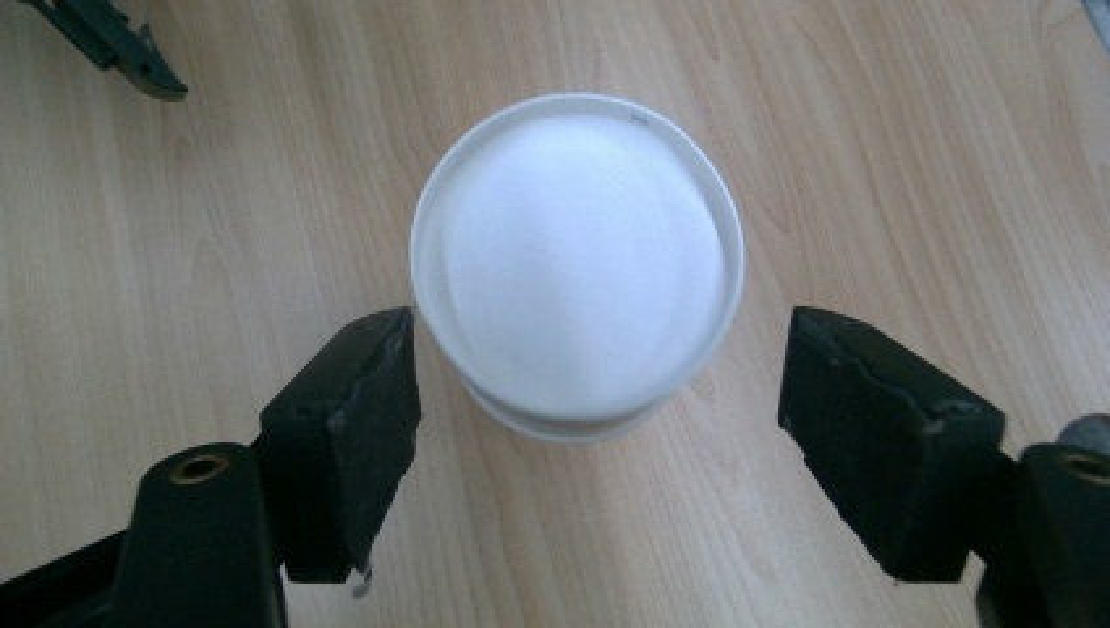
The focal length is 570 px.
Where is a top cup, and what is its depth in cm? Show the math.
Position in the image: (577, 262)
Endpoints: (483, 120), (671, 394)
Span in the image = √((671 − 483)² + (394 − 120)²) = 332 px
Real span ≈ 6.2 cm
Distance = focal length × real span / span in the image = 570 × 6.2 / 332 = 10.6 cm
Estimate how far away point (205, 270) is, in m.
0.29
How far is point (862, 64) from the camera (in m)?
0.29
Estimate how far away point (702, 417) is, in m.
0.27
